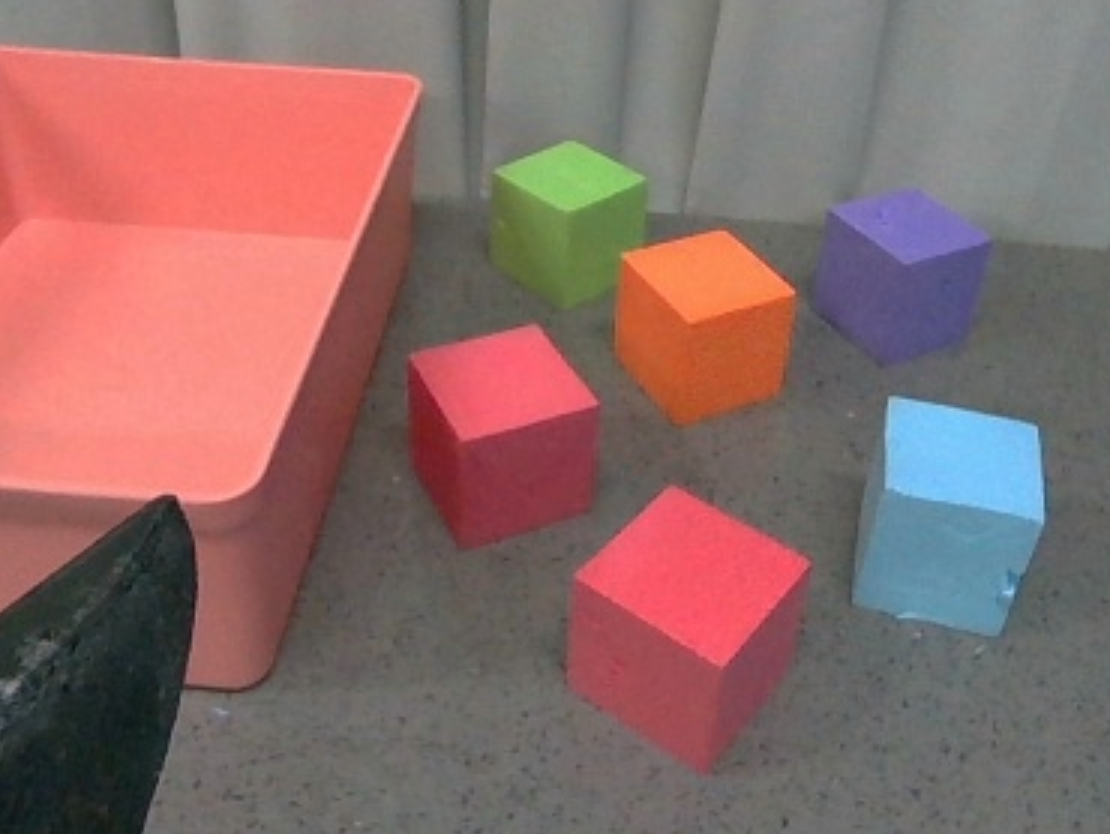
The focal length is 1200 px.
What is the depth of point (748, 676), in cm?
40.0
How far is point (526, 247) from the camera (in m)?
0.642
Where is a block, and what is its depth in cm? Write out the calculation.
Pixel: (685, 610)
Edges: (620, 718), (743, 526)
Apparent size = √((743 − 620)² + (718 − 526)²) = 228 px
True size ≈ 7.9 cm
Distance = focal length × true size ÷ apparent size = 1200 × 7.9 ÷ 228 = 41.6 cm
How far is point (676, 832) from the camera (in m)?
0.385
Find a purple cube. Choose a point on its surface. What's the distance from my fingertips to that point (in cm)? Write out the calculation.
Where the fingertips would meet: pixel (696, 544), depth ≈ 10.2 cm
Purple cube: pixel (898, 271), depth ≈ 58.5 cm
Forward = object depth − fingertip depth = 58.5 − 10.2 = 48.3 cm
Right of the fingertips ≈ 14.8 cm
Down from the fingertips ≈ -4.6 cm
Total distance = √(forward² + right² + down²) = √(48.3² + 14.8² + (-4.6)²) = 50.7 cm
